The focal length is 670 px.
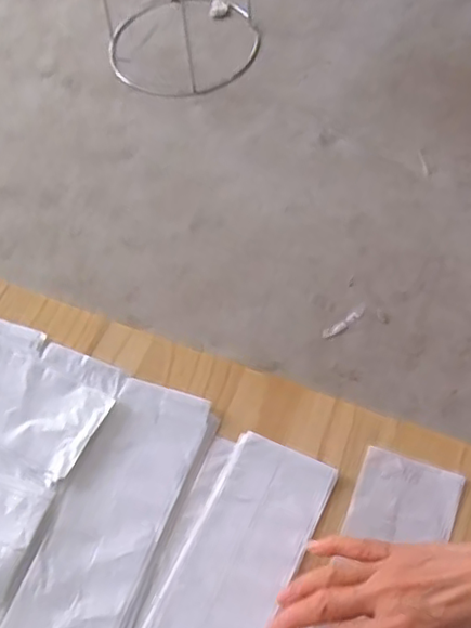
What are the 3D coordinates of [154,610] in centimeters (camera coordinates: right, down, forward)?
(-5.7, 20.7, 45.0)

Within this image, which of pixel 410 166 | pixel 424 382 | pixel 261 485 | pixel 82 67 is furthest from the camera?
pixel 82 67

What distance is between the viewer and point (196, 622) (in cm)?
44.2

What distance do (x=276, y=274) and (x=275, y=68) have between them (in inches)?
17.22

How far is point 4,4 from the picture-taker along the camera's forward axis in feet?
5.11

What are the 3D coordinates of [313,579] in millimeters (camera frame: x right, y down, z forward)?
(50, 173, 424)

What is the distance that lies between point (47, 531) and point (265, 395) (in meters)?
0.20

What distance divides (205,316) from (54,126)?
0.51 m

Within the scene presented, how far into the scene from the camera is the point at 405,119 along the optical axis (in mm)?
1310

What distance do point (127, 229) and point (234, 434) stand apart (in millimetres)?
756

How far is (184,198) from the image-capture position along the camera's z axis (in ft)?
3.94

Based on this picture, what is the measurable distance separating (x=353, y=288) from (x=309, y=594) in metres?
0.79

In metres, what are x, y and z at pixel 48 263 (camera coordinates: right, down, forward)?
(-0.336, -0.088, 1.193)

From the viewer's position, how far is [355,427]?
525 millimetres

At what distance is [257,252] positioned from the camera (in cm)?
119.0

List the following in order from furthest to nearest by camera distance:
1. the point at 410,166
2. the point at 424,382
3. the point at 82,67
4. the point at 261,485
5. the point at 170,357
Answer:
the point at 82,67
the point at 410,166
the point at 424,382
the point at 170,357
the point at 261,485

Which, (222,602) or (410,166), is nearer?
(222,602)

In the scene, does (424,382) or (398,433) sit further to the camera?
(424,382)

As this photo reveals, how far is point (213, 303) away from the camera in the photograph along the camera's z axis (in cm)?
117.6

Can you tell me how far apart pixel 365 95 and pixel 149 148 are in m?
0.43

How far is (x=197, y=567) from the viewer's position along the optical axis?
18.17 inches

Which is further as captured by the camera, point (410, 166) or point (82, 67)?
point (82, 67)

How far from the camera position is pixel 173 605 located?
44.9 cm
